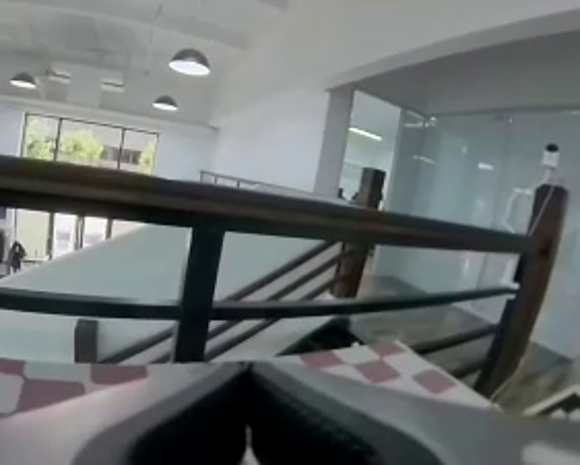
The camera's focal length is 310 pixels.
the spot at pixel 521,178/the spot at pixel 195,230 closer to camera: The spot at pixel 195,230
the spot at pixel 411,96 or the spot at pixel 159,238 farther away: The spot at pixel 411,96
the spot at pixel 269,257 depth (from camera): 2.30 meters
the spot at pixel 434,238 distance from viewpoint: 0.82 meters
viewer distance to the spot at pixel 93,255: 1.59 meters
